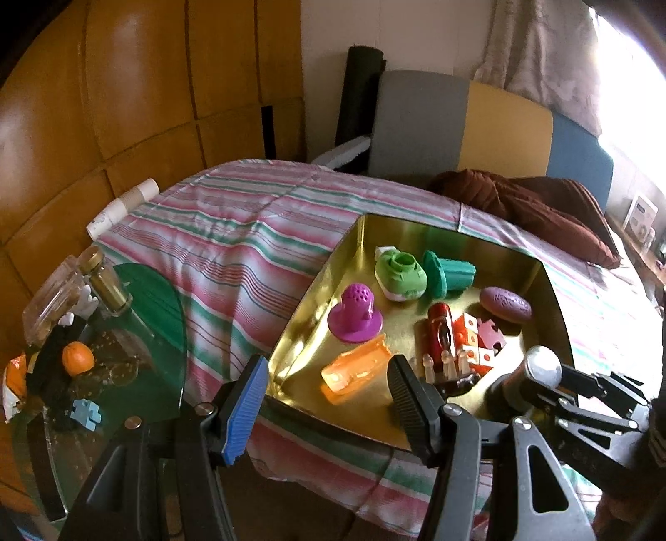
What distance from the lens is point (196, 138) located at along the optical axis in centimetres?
71.3

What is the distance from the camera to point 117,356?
233 mm

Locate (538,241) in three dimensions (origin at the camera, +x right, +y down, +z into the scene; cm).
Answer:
(44.2, -10.3, 39.6)

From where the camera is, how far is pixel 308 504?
160 millimetres

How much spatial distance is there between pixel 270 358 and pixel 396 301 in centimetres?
16.2

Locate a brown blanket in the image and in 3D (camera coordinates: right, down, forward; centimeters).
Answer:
(533,208), at (44.8, -17.9, 40.3)

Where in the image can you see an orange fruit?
[77, 358]

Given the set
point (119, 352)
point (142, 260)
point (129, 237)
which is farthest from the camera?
point (129, 237)

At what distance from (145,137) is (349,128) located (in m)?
0.861

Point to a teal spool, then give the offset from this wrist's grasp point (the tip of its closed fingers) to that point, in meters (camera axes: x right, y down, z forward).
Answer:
(450, 272), offset (0.141, -0.055, 0.141)

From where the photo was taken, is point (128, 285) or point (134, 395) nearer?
point (134, 395)

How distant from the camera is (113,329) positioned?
0.262 m

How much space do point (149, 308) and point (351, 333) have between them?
270mm

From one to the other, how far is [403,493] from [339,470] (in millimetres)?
57

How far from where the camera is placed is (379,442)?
139 millimetres

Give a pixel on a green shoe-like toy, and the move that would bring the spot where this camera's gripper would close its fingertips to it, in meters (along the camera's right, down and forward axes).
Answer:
(400, 272), offset (0.076, -0.053, 0.131)

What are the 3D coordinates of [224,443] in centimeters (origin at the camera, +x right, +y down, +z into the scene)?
(-3.1, 4.6, 6.2)

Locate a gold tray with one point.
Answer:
(543, 301)

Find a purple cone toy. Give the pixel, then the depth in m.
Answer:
(356,310), 0.233 m

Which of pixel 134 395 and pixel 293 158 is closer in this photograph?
pixel 134 395

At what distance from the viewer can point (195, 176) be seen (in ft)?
2.132

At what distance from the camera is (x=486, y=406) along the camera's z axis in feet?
0.628

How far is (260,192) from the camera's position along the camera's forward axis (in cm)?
52.1
